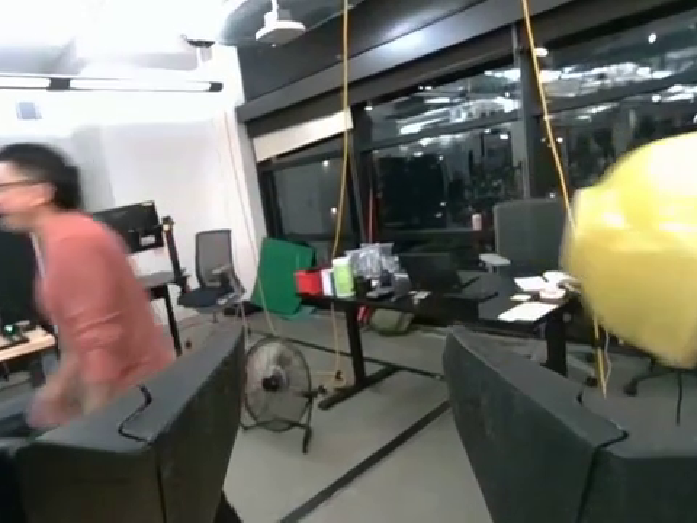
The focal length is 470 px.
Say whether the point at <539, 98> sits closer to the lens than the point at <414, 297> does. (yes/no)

No.

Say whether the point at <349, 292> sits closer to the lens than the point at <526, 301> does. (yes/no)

No.

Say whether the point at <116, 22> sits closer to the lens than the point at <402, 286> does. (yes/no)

No.

